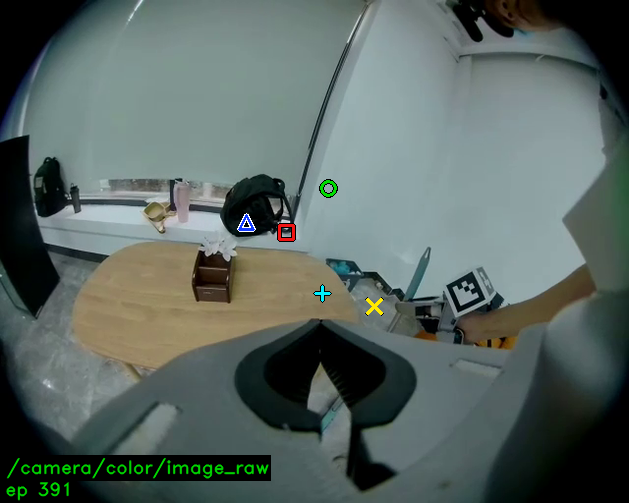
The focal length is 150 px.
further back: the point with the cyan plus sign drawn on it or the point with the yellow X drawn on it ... the point with the yellow X drawn on it
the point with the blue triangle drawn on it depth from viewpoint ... 79.5 centimetres
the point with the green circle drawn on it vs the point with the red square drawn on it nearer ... the point with the green circle drawn on it
